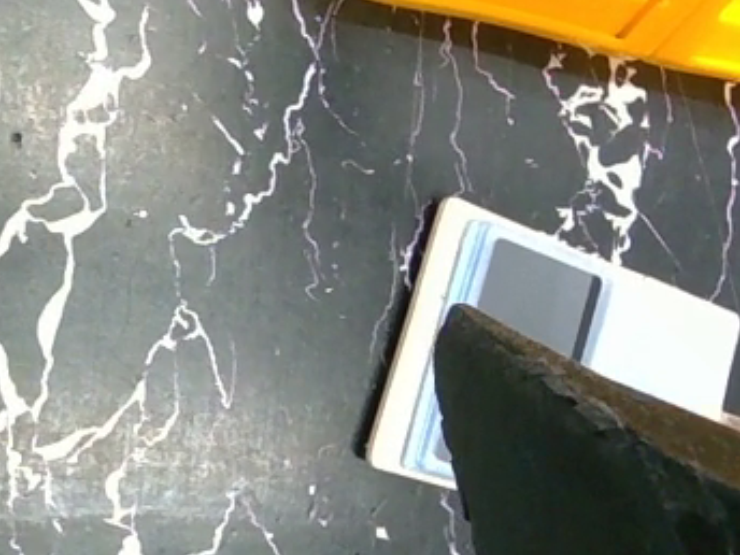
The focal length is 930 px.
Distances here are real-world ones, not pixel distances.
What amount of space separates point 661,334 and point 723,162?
3.24 inches

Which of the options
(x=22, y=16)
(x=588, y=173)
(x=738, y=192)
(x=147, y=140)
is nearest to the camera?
(x=22, y=16)

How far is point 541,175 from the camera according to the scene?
1.276ft

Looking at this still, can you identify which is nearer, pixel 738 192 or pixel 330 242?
pixel 330 242

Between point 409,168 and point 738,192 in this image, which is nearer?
point 409,168

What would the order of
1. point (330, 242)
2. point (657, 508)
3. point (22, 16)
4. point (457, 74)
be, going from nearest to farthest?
point (657, 508) → point (22, 16) → point (330, 242) → point (457, 74)

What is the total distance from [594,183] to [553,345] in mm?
70

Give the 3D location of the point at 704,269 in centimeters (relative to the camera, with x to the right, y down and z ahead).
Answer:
(13.8, -0.5, 43.4)

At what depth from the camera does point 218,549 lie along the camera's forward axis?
1.084 feet

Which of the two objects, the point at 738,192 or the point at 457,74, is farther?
the point at 738,192

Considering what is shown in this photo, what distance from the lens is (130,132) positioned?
0.995 ft

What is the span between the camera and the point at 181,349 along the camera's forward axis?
0.318 meters

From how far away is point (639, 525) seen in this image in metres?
0.093

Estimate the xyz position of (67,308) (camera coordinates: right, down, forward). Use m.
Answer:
(-0.100, 0.011, 0.297)

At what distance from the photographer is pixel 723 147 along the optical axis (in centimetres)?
43.6

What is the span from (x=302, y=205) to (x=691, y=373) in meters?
0.190

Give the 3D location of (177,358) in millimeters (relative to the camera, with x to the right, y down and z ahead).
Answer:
(-67, 28, 318)

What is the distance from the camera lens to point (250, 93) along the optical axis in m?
0.324

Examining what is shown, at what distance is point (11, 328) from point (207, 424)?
7.7cm

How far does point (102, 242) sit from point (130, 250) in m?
0.010

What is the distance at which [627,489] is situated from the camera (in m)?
0.095

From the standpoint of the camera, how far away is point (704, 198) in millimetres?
432

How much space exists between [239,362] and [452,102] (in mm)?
129
